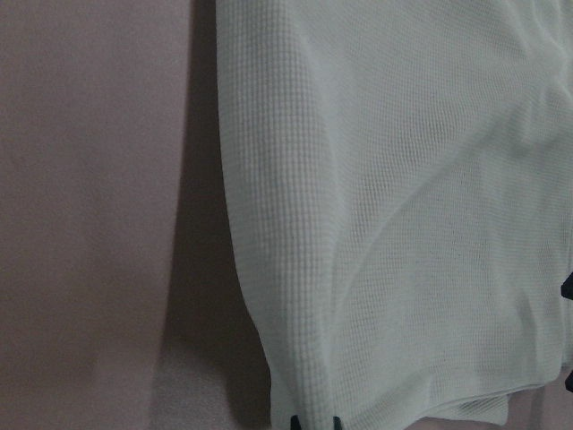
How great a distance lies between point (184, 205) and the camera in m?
0.157

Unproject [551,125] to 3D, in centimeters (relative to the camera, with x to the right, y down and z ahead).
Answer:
(19.3, -6.7, 30.3)

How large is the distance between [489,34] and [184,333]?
25.1 centimetres

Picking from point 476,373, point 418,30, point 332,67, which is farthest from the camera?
point 476,373

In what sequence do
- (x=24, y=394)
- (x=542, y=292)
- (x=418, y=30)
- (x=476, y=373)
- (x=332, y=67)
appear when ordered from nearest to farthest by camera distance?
(x=24, y=394) < (x=332, y=67) < (x=418, y=30) < (x=476, y=373) < (x=542, y=292)

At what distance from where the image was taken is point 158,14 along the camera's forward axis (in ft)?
0.501

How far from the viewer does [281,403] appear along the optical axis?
0.145 m

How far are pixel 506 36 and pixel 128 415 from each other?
0.981 feet

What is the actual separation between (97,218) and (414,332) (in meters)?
0.166

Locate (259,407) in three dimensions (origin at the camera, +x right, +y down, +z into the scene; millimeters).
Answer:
(-11, 79, 172)

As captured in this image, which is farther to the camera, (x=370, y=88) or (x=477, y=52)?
(x=477, y=52)

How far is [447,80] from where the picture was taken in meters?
0.236

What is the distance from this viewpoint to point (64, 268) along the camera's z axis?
13.5cm

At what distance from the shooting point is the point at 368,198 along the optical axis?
194 mm

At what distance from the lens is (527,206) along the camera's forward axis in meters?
0.287

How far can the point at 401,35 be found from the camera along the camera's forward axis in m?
0.217

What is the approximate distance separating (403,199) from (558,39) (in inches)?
8.04

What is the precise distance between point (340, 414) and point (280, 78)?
0.143m

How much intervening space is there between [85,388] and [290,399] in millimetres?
68

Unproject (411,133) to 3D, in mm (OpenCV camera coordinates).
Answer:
(64, -44, 216)

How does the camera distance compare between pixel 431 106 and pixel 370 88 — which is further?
pixel 431 106

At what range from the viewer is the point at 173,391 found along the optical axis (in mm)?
154

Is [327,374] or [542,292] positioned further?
[542,292]
